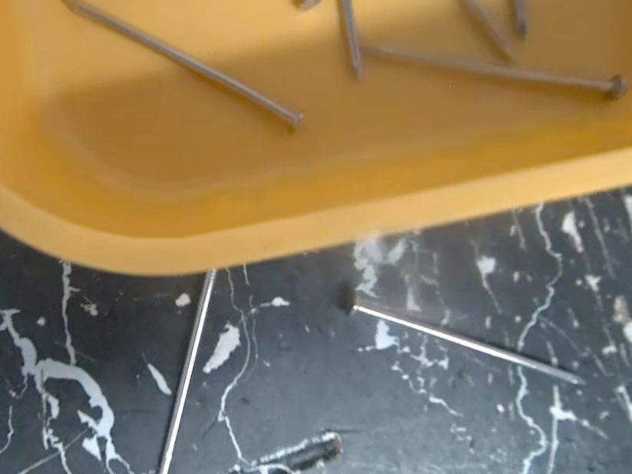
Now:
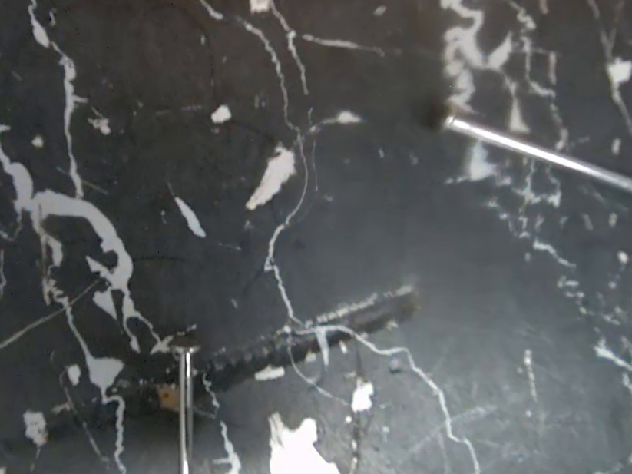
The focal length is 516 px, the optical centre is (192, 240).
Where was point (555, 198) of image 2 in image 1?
[444, 362]
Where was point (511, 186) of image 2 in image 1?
[409, 353]
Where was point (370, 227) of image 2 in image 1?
[300, 385]
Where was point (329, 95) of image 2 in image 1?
[265, 285]
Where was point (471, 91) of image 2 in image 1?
[374, 281]
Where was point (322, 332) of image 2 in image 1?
[265, 470]
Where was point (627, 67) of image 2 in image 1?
[491, 262]
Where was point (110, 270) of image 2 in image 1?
[96, 421]
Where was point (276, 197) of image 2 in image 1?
[226, 363]
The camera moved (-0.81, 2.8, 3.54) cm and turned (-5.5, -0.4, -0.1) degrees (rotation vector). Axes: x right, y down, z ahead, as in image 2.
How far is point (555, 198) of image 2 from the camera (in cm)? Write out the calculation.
Match in image 1: (444, 362)
Lens distortion: small, but non-square pixels can throw off triangulation
Depth by eye ≈ 11.7 cm
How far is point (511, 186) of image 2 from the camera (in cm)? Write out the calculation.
Match in image 1: (409, 353)
Lens distortion: small, but non-square pixels can throw off triangulation
Depth by eye ≈ 11.7 cm
